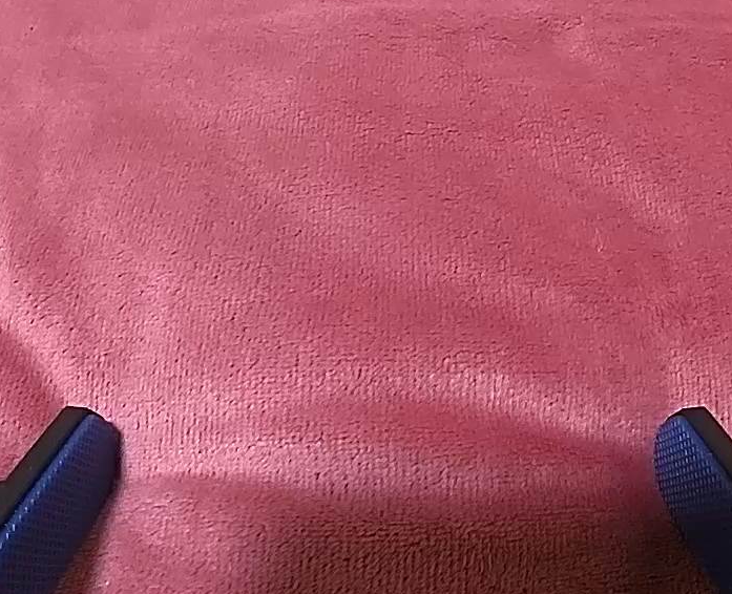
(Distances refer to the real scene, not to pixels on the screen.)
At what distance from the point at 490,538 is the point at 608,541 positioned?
0.79 inches

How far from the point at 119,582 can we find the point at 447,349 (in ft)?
0.234

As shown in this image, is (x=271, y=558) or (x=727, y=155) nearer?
(x=271, y=558)

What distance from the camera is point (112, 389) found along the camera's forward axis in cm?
11.4

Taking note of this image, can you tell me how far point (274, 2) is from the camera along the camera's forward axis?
0.172 m

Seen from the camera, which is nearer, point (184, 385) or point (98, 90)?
point (184, 385)

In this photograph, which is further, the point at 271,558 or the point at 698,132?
the point at 698,132

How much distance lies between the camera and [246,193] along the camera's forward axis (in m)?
0.136

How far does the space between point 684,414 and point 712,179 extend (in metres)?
0.067

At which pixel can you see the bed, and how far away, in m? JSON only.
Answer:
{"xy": [364, 61], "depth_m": 0.156}

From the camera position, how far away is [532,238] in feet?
0.420

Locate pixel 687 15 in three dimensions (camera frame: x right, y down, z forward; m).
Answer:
(0.099, -0.084, 0.167)

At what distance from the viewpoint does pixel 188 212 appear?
0.439 ft

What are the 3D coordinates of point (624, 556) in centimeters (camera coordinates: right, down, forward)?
(4.2, 4.4, 9.5)

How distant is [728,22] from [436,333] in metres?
0.143

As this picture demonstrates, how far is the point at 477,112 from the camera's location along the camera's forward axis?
0.146 m

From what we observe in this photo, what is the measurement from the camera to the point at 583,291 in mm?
121

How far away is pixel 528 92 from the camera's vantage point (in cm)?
15.0
